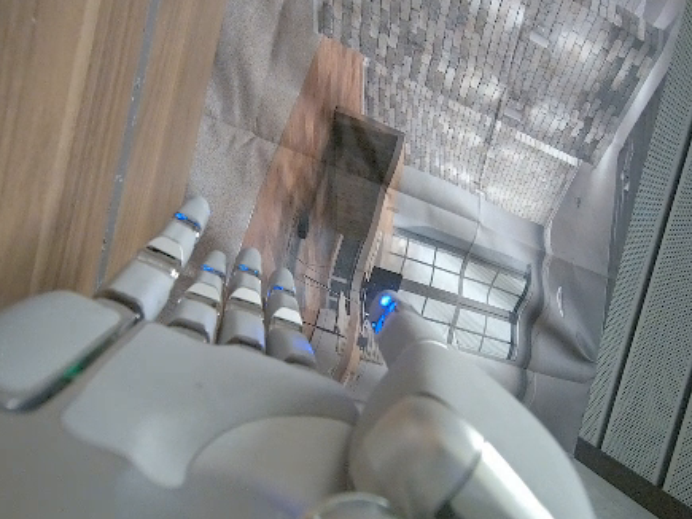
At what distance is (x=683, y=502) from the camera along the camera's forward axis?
117.7 cm

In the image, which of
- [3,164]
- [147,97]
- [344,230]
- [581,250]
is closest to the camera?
[3,164]

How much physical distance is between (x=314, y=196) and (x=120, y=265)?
328 millimetres

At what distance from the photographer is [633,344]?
138.1cm

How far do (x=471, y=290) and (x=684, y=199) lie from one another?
1.168 metres

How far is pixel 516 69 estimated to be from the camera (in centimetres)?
65.8

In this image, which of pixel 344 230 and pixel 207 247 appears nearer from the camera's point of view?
pixel 207 247

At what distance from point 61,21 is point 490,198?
0.642 meters

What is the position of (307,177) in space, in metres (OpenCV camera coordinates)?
(-0.062, -0.120, 0.557)

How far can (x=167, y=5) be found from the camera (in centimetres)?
26.0

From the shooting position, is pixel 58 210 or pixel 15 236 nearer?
pixel 15 236

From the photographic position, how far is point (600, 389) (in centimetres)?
146.1

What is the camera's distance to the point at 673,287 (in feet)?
4.292

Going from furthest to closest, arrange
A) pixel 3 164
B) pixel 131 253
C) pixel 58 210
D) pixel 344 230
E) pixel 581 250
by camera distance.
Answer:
1. pixel 581 250
2. pixel 344 230
3. pixel 131 253
4. pixel 58 210
5. pixel 3 164

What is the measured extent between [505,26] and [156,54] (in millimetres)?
616

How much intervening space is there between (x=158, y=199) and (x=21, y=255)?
21.7 cm

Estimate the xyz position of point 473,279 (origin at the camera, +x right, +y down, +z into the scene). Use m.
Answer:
(0.226, 0.033, 0.663)

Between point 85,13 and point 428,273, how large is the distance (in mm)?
563

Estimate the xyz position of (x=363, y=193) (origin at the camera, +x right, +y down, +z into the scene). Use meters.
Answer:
(0.027, -0.100, 0.585)

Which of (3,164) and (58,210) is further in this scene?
(58,210)

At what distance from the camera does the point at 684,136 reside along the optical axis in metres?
1.369

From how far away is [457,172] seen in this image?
63.2cm

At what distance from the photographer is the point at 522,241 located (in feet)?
2.225
